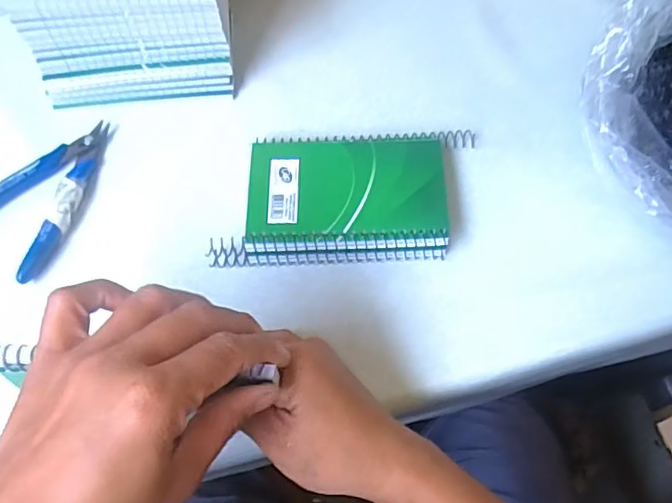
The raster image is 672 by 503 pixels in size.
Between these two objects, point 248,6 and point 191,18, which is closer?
point 191,18

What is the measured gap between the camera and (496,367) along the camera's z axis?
32.9 cm

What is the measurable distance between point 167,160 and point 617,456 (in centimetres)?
79.2

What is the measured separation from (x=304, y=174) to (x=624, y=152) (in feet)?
0.673

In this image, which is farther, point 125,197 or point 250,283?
point 125,197

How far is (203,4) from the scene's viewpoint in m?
0.372

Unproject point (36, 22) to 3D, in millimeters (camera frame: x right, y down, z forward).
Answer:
(-192, -147, 377)

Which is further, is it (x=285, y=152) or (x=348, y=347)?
(x=285, y=152)

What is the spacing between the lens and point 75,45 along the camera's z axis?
15.53 inches

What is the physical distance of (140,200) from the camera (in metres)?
0.396

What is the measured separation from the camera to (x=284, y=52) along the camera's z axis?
44.9 cm

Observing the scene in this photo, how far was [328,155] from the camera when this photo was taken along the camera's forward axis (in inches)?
15.05

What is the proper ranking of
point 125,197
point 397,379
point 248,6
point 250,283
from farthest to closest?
point 248,6 > point 125,197 > point 250,283 > point 397,379

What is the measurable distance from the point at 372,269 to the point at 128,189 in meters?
0.181

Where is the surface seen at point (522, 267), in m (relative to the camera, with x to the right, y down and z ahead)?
(0.124, 0.011, 0.357)

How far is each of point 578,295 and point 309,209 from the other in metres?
0.184

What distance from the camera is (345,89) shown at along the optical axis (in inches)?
17.09

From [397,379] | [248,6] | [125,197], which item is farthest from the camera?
[248,6]

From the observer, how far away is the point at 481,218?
37.4 cm

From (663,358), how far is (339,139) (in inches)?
25.94

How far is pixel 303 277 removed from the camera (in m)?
0.357

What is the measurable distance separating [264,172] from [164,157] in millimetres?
83

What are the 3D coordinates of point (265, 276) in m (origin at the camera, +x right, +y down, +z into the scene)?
(-0.045, 0.016, 0.361)
